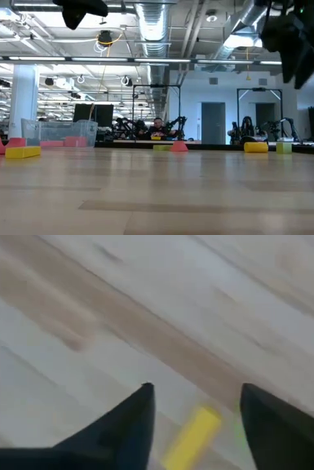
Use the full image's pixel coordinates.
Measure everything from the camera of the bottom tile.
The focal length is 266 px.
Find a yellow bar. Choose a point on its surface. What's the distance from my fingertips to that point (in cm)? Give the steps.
Where the fingertips would meet: at (198, 397), depth ≈ 10.9 cm
Yellow bar: at (191, 441), depth ≈ 25.4 cm
Forward = object depth - fingertip depth = 25.4 - 10.9 = 14.5 cm
Right of the fingertips ≈ 0.7 cm
Down from the fingertips ≈ 6.7 cm
Total distance = √(forward² + right² + down²) = √(14.5² + 0.7² + 6.7²) = 16.0 cm
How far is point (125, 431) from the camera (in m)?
0.067
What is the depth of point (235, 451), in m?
0.259
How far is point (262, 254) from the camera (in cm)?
23.5
